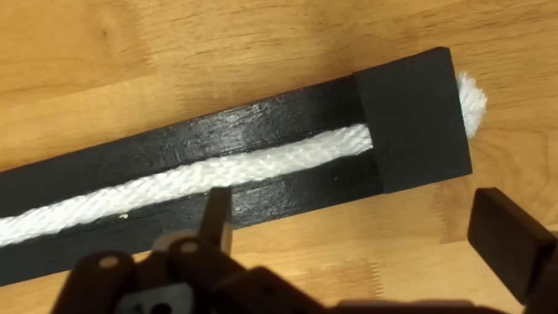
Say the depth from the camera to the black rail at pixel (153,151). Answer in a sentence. I'd estimate 25 cm.
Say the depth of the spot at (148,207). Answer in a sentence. I'd estimate 26 cm.
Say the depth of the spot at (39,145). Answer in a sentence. I'd estimate 31 cm.
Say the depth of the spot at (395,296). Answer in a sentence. I'd estimate 32 cm.
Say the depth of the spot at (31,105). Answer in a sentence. I'd estimate 31 cm.
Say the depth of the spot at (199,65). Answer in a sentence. I'd estimate 29 cm.
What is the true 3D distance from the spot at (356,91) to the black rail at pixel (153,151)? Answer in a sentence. It's about 12 cm.
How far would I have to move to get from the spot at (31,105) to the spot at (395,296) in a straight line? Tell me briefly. 29 cm or so.
